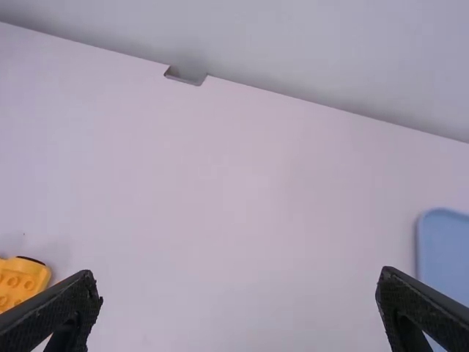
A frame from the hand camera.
Q: The paler yellow block located at (25, 276): left or right of the hand?
A: left
Q: Would moving the gripper 0.25 meters in its pointing direction leave it still before the paler yellow block located at (25, 276)? (Y/N)
A: N.
